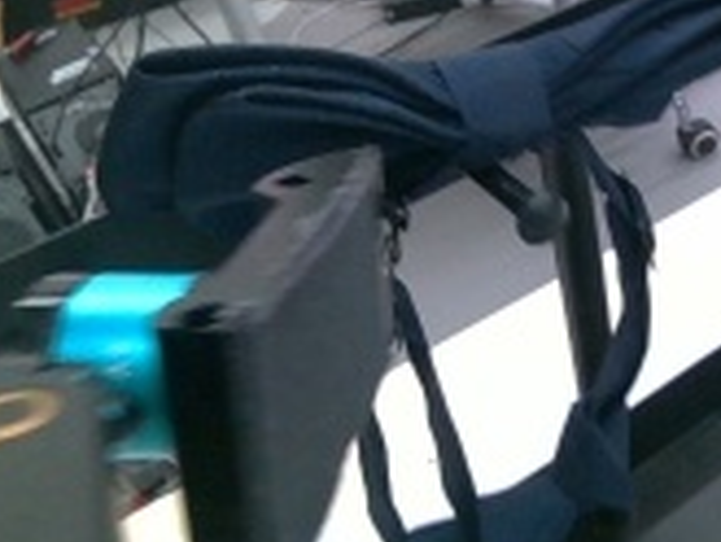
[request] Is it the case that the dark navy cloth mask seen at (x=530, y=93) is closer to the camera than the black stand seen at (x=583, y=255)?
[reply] Yes.
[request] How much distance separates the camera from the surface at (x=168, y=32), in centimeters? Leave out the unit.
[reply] 256.0
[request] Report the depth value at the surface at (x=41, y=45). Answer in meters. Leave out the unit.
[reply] 1.729
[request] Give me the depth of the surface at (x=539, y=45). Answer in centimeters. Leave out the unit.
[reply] 17.3
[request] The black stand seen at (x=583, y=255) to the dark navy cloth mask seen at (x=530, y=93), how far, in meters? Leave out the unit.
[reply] 0.065
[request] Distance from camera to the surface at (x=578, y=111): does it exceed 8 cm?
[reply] Yes.
